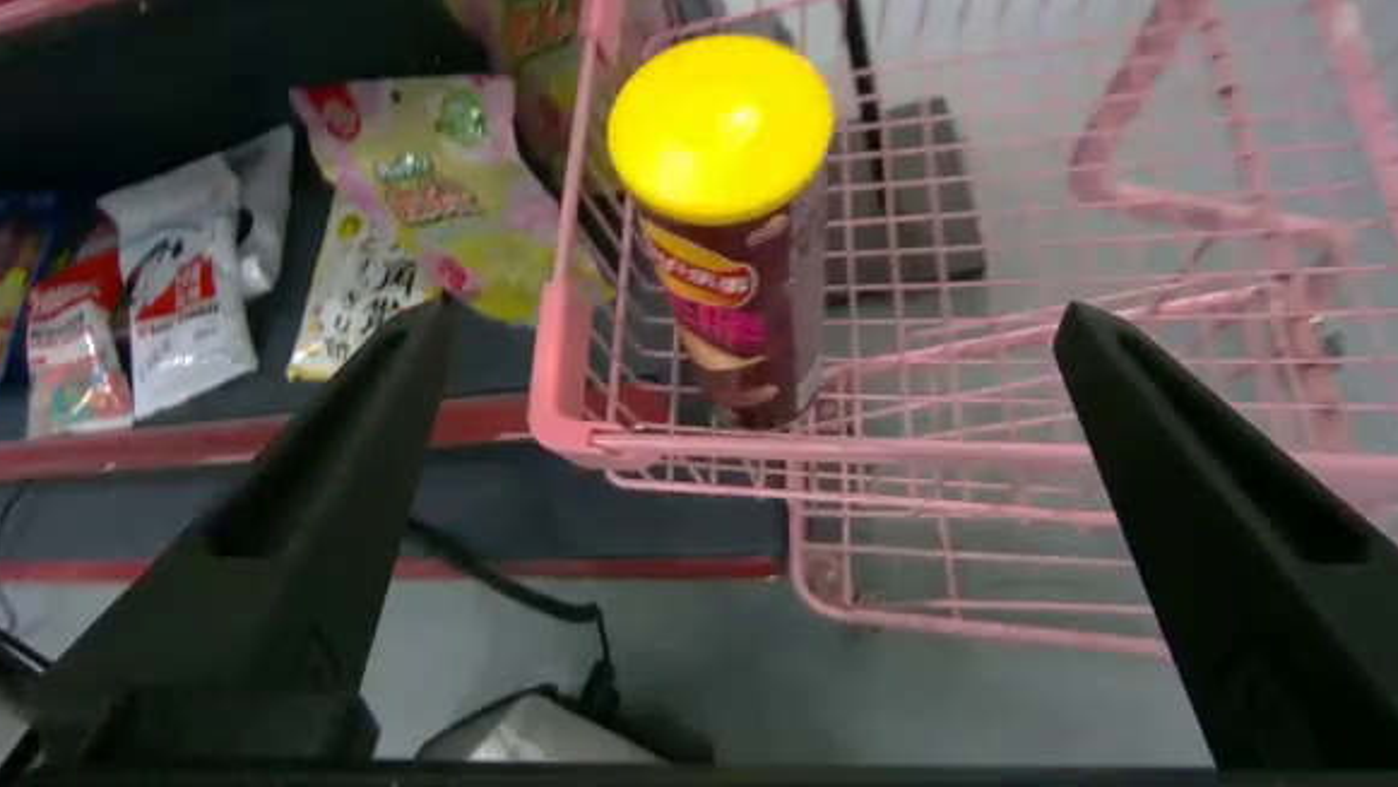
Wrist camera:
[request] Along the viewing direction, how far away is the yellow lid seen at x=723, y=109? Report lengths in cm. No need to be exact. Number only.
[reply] 25
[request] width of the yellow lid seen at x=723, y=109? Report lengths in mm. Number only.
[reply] 70
